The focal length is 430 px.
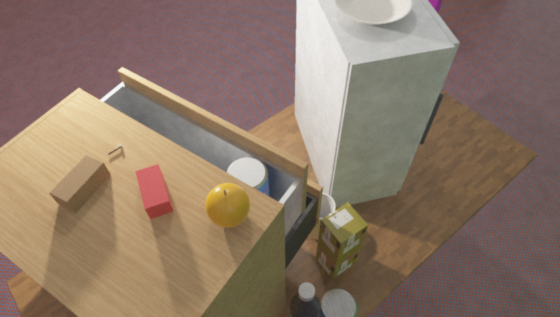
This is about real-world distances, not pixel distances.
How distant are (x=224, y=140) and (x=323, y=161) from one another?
1.321ft

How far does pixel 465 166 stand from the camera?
1.212m

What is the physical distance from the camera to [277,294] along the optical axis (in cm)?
84.2

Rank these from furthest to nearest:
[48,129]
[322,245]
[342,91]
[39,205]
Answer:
[322,245]
[342,91]
[48,129]
[39,205]

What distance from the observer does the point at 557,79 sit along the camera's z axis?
242.2 cm

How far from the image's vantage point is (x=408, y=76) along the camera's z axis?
78.8cm

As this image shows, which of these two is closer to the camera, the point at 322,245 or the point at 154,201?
the point at 154,201

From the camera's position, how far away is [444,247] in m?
1.833

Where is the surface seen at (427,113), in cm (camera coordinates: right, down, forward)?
(31.1, -9.4, 89.5)

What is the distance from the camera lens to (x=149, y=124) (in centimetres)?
86.0

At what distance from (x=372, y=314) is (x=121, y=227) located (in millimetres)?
1338

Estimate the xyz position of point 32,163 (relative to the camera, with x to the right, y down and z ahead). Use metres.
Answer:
(-0.379, 0.008, 0.652)

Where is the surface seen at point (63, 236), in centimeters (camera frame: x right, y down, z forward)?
(-29.6, 10.6, 57.9)

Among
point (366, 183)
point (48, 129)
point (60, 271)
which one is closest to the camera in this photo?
point (60, 271)

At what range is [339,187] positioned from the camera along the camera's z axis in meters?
1.057

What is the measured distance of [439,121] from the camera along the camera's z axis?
51.64 inches

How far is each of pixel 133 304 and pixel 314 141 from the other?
2.294 feet

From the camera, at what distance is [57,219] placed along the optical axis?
594 millimetres

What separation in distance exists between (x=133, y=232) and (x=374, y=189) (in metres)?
0.688

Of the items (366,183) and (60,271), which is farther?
(366,183)

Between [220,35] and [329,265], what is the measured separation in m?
2.052

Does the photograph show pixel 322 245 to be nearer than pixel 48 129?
No

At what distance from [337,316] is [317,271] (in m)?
0.127
